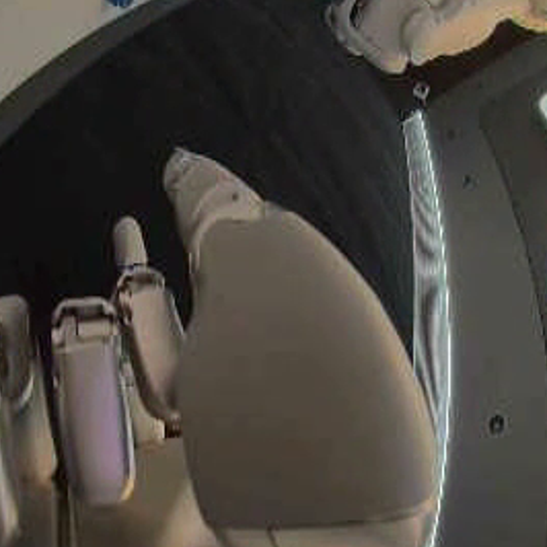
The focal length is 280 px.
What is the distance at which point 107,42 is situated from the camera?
250 millimetres

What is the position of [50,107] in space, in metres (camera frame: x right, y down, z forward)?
(-0.217, -0.139, 0.198)

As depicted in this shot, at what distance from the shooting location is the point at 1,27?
85 mm

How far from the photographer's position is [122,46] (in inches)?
10.81

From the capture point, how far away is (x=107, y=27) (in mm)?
241

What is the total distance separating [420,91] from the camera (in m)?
2.499

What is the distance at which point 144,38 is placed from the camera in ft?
1.015

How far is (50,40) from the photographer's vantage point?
0.456ft

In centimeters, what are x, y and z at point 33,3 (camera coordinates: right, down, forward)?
(-14.3, -14.4, 9.9)

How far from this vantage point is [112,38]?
9.98 inches

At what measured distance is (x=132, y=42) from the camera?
29.0 cm

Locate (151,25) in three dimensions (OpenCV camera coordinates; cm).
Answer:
(-16.4, -29.7, 31.8)
